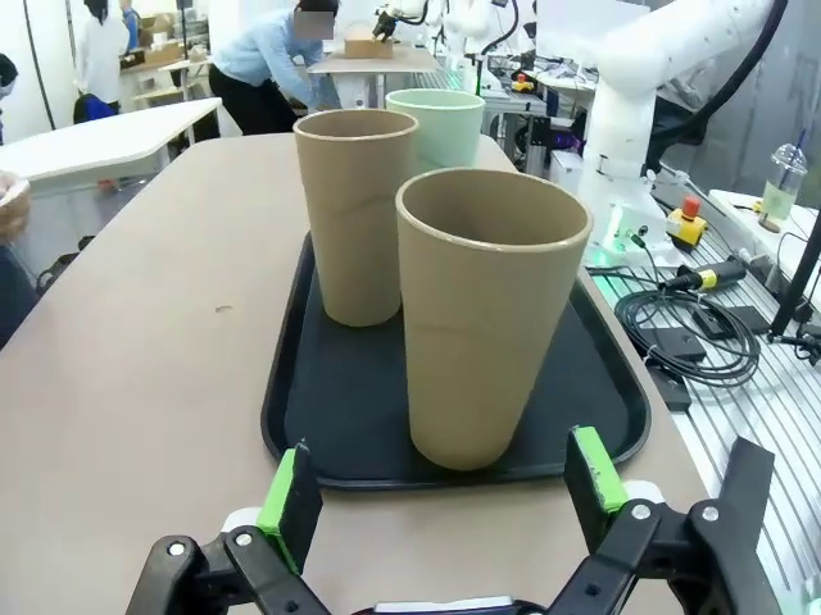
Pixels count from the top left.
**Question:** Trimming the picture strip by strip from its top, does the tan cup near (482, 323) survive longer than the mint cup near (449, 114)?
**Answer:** yes

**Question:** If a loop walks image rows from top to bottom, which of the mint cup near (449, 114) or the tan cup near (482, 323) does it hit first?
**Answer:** the mint cup

